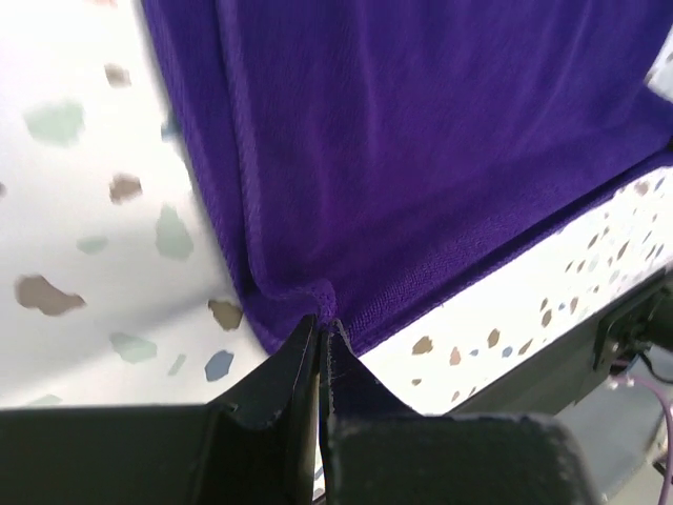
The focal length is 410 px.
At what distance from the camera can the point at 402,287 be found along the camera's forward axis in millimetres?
196

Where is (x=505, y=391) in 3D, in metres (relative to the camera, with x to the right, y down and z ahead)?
(0.140, 0.117, 0.351)

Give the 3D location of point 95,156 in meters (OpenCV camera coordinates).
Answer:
(-0.076, -0.031, 0.125)

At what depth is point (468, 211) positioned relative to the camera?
0.704ft

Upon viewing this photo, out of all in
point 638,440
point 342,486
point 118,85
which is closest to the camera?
point 342,486

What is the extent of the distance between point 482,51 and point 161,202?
15.6 centimetres

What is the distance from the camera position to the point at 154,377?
165 mm

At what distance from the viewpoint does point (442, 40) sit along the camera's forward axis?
17.4cm

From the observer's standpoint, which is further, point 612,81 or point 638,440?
point 638,440

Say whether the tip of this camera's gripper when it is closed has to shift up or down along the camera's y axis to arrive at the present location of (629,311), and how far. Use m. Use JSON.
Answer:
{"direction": "down", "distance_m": 0.034}

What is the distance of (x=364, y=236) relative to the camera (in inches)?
7.47

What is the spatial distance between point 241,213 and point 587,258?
0.309 m

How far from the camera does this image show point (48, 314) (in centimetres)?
13.5

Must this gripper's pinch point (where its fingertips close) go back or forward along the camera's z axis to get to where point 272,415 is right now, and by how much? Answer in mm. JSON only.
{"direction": "back", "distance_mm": 81}

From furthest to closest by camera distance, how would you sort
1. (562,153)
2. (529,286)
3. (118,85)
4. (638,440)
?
1. (638,440)
2. (529,286)
3. (562,153)
4. (118,85)

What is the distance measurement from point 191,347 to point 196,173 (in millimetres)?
73

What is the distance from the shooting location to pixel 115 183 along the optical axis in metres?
0.131

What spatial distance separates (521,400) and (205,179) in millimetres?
351

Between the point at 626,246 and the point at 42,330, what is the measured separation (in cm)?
44.1

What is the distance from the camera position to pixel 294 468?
0.062 m

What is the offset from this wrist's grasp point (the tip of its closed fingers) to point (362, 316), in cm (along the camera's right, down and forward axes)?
(1.7, 0.3, 3.7)

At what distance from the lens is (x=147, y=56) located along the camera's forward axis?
0.403 ft

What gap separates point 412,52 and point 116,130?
0.117 meters

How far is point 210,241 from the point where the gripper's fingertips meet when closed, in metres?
0.053

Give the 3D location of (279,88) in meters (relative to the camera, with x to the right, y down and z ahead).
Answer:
(-0.023, -0.059, 0.144)

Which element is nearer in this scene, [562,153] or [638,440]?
[562,153]

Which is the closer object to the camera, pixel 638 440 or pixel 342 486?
pixel 342 486
